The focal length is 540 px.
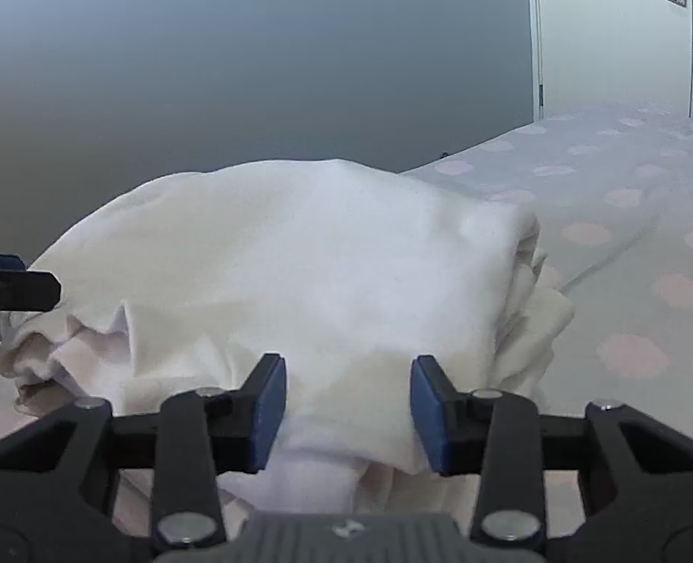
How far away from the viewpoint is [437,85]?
2.09 m

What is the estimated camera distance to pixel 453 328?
0.538ft

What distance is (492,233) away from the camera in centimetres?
20.4

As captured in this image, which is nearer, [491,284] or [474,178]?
[491,284]

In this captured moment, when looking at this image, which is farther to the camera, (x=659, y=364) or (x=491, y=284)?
(x=659, y=364)

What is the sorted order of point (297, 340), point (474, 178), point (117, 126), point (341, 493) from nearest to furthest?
point (341, 493) → point (297, 340) → point (474, 178) → point (117, 126)

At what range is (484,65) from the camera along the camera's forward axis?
2.22m

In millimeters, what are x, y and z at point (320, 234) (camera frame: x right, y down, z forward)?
(-11, -19, 224)

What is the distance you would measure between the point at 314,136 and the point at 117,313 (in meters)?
1.70

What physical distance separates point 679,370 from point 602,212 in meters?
0.38

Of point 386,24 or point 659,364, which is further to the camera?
point 386,24

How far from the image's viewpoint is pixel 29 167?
1286 millimetres

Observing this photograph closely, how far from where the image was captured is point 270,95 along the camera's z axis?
165.9cm

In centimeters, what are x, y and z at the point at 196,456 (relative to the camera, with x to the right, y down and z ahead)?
(-2.1, 2.5, 7.4)

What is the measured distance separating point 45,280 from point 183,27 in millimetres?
1439

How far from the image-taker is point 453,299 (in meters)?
0.17

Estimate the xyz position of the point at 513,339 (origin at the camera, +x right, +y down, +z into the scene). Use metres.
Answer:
(0.069, 0.024, 0.219)

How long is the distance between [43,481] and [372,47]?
77.49 inches

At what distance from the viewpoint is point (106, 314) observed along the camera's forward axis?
0.20 meters

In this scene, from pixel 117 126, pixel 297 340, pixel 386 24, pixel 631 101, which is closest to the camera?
pixel 297 340

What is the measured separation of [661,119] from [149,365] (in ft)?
4.59

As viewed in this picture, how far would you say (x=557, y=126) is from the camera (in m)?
1.19

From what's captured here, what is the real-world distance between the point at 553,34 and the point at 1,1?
2.29 meters
